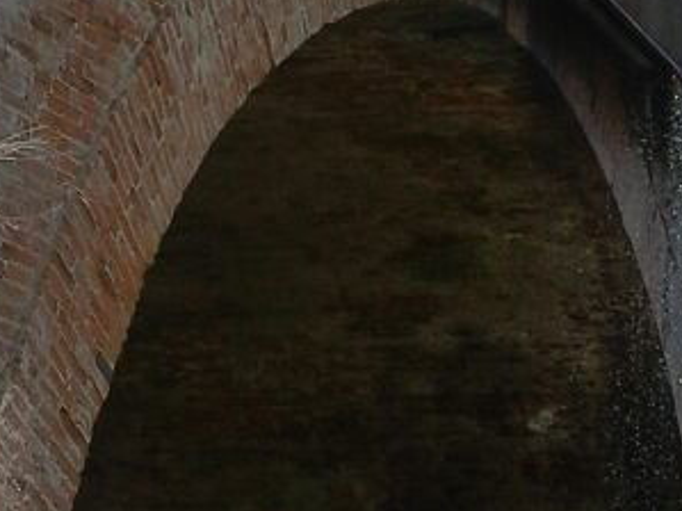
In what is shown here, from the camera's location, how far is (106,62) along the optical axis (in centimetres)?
503

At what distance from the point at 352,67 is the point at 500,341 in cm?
191

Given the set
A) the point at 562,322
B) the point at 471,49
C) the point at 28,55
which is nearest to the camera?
the point at 28,55

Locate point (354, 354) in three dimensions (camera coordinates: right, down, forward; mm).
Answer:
(56, 404, 9561)

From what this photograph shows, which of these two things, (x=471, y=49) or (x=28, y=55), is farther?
(x=471, y=49)

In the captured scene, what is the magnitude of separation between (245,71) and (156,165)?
546 millimetres

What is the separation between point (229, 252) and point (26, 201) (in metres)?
4.48

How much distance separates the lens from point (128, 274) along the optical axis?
504 centimetres

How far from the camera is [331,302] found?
369 inches

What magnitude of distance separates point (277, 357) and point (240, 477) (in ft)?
2.31

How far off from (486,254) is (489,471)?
45.7 inches

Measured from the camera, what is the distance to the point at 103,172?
498 cm

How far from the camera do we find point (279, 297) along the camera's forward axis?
9383mm

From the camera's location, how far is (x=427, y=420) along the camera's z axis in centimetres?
966

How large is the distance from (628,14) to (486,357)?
1.83 meters

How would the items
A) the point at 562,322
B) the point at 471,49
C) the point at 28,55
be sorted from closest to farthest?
the point at 28,55
the point at 471,49
the point at 562,322

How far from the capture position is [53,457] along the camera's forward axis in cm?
473

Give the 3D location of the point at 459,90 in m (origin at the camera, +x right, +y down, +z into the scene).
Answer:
(0.40, -0.56, 7.91)

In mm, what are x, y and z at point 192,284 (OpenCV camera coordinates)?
(-598, 115, 9456)

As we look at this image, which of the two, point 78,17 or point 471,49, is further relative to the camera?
point 471,49

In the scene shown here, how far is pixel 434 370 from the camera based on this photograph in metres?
9.46

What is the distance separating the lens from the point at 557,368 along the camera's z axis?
9.29 m
